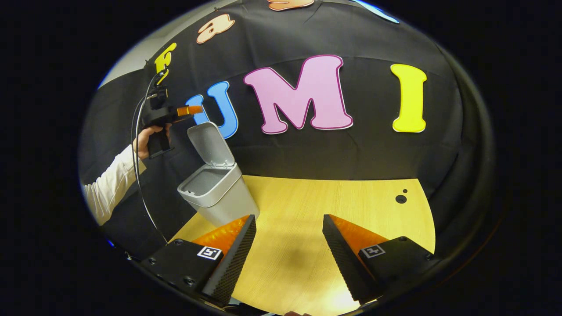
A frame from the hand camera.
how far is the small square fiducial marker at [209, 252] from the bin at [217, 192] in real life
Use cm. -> roughly 36.5 centimeters
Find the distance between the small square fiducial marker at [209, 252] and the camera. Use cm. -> Depth: 6.1 centimeters.
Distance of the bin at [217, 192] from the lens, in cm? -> Around 39.0 centimeters.
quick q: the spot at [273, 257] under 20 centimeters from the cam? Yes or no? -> No.
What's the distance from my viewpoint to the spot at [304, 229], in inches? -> Looks like 18.7 inches.
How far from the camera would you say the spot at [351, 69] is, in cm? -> Approximately 31.3 centimeters.
